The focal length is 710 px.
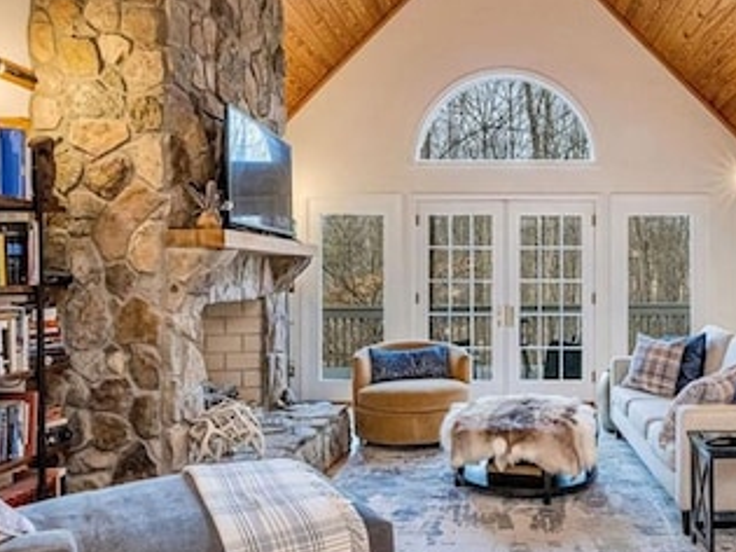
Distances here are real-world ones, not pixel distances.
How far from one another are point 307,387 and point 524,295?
2.28 m

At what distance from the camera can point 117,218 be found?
380cm

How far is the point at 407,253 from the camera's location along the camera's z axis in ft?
22.3

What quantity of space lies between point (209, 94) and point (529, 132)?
350cm

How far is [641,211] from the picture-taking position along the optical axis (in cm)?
654

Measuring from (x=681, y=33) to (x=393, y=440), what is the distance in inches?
161

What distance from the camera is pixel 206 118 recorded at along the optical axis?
421 cm

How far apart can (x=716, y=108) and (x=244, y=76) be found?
14.4 feet

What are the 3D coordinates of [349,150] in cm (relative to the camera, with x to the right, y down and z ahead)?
(-14, -118, 685)

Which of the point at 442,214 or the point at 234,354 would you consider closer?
the point at 234,354

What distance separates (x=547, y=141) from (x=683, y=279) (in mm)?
1876

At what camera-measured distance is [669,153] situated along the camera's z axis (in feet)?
21.2

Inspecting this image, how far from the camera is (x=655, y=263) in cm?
656

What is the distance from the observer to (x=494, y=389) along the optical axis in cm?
671

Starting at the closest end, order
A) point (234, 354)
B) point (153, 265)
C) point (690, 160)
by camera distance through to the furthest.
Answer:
1. point (153, 265)
2. point (234, 354)
3. point (690, 160)

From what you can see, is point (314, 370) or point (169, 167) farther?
point (314, 370)

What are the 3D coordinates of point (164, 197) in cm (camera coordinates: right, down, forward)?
(-100, -39, 376)

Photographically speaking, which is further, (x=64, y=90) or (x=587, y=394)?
(x=587, y=394)

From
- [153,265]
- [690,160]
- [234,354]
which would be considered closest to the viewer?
[153,265]

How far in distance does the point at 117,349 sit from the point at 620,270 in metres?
4.64

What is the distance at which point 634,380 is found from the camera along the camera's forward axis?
192 inches

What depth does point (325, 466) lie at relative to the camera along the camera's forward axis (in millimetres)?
4736

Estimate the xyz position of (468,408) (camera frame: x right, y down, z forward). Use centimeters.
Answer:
(62, 80, 419)
